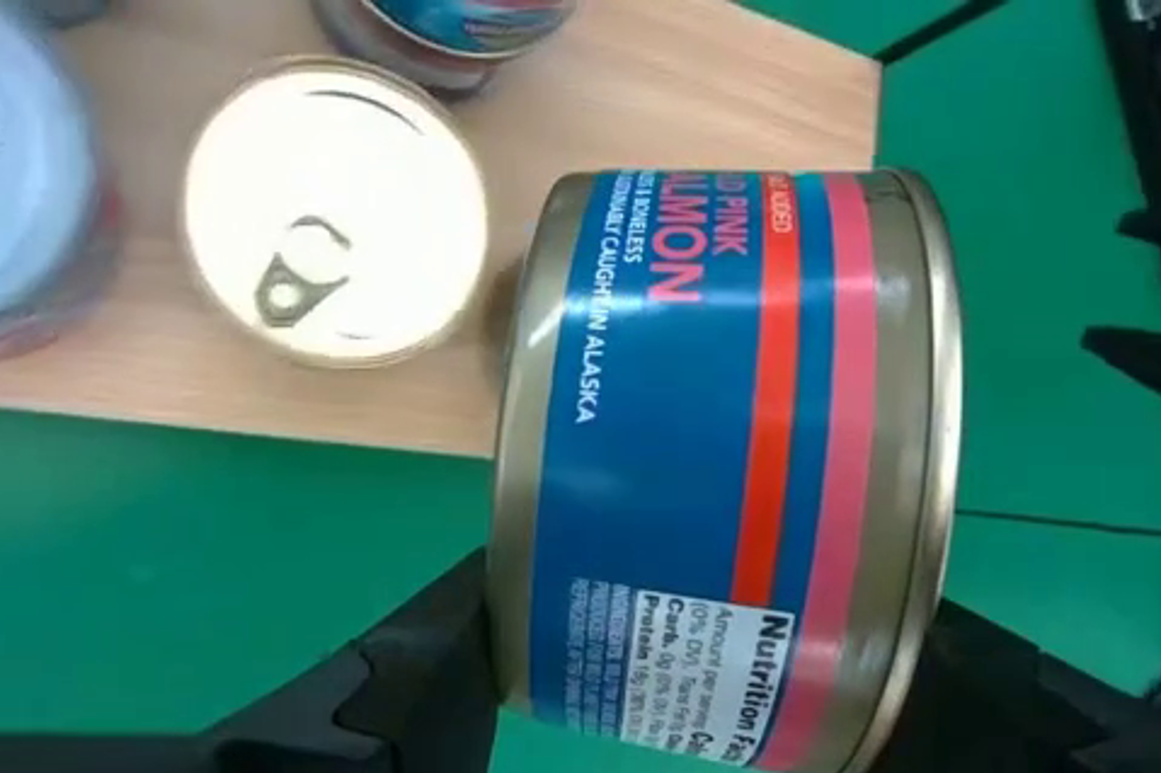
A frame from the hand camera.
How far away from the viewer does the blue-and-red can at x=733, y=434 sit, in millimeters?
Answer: 77 mm
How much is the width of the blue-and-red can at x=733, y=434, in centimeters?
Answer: 4.5 cm
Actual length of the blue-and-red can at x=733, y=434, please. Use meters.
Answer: 0.068 m
